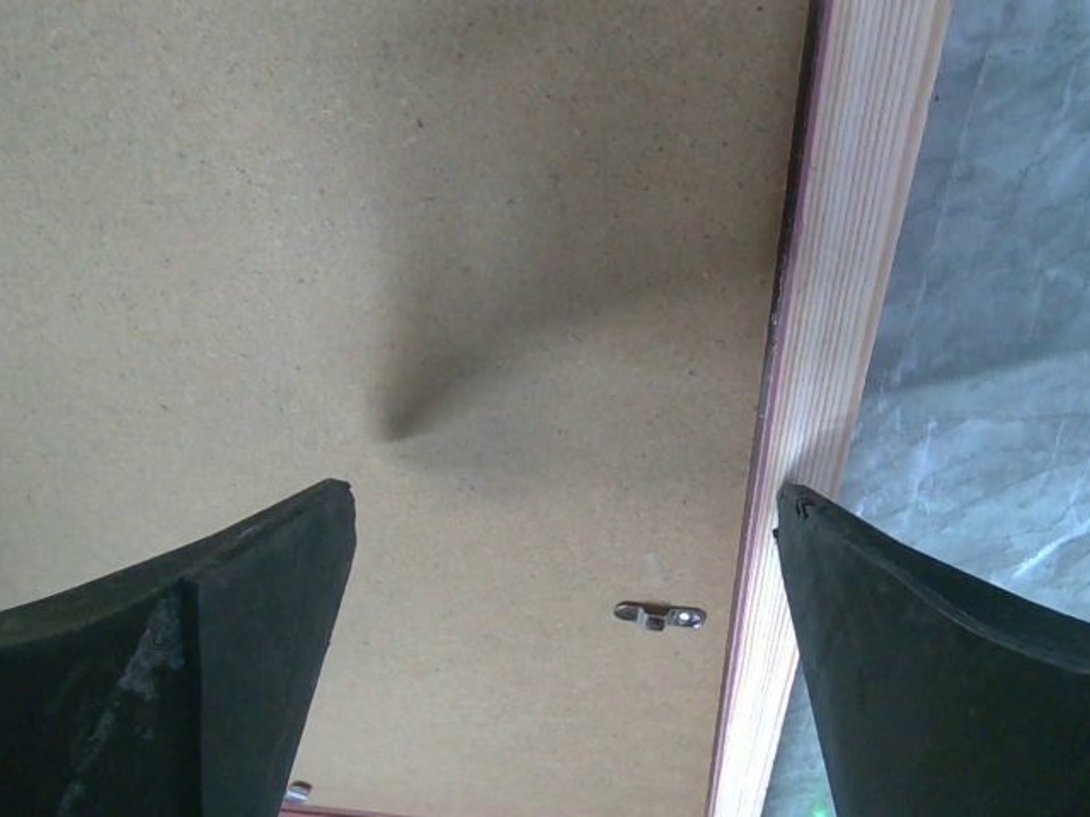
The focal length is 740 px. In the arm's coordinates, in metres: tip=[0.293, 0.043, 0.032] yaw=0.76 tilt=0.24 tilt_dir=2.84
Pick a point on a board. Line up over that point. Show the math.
Board: pixel (281, 256)
Spot straight below the gripper: (573, 448)
Gap right in the picture ~ -0.056 m
Gap up in the picture ~ 0.043 m
Picture right, in the arm's axes = (cos(yaw), sin(yaw)) = (cos(0.76), sin(0.76)) = (0.725, 0.689)
Picture up, in the arm's axes = (-sin(yaw), cos(yaw)) = (-0.689, 0.725)
Move = gap right * picture right + gap up * picture up = -0.056 * (0.725, 0.689) + 0.043 * (-0.689, 0.725) = (-0.070, -0.007) m
Target = tip + move = (0.293, 0.043) + (-0.070, -0.007) = (0.223, 0.036) m
Length of the move = sqrt((-0.070)**2 + (-0.007)**2) = 0.070 m
Already lined up (within 0.02 m)? 0.070 >= 0.02, so no
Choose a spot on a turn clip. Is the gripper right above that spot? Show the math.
Turn clip: pixel (661, 613)
Spot straight below the gripper: (573, 448)
Gap right in the picture ~ 0.023 m
Gap up in the picture ~ -0.055 m
Picture right, in the arm's axes = (cos(yaw), sin(yaw)) = (cos(0.76), sin(0.76)) = (0.725, 0.689)
Picture up, in the arm's axes = (-sin(yaw), cos(yaw)) = (-0.689, 0.725)
Move = gap right * picture right + gap up * picture up = 0.023 * (0.725, 0.689) + (-0.055) * (-0.689, 0.725) = (0.055, -0.024) m
Target = tip + move = (0.293, 0.043) + (0.055, -0.024) = (0.348, 0.019) m
Length of the move = sqrt(0.055**2 + (-0.024)**2) = 0.060 m
Lined up (within 0.02 m)? 0.060 >= 0.02, so no
